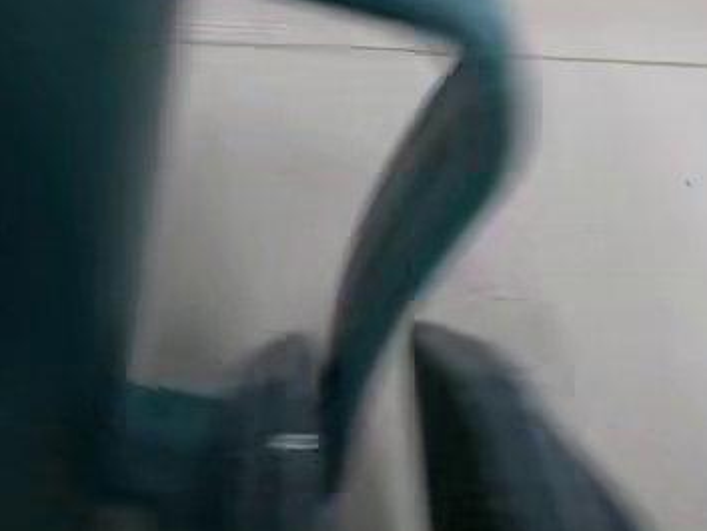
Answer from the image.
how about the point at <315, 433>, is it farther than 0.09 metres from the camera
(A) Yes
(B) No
B
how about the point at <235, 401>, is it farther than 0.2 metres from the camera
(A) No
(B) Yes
A
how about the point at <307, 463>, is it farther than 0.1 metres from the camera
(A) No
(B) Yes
A
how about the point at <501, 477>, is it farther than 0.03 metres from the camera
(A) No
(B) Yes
B
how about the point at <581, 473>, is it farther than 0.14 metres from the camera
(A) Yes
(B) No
B
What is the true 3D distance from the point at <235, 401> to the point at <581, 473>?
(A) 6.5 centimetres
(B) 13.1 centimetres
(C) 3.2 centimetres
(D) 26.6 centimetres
C
